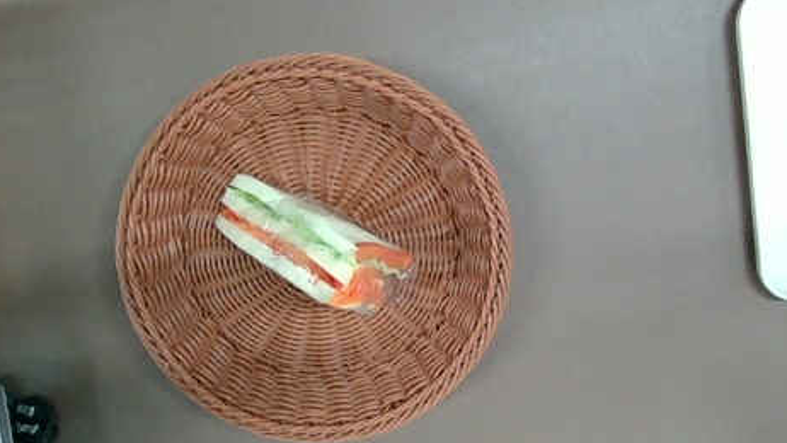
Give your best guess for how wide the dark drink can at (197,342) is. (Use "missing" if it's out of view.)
missing
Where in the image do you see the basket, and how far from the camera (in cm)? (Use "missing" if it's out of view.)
(196,172), 51.5 cm
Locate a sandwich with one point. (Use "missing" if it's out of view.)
(312,241)
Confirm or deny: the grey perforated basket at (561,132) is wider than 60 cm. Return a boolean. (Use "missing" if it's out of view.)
missing
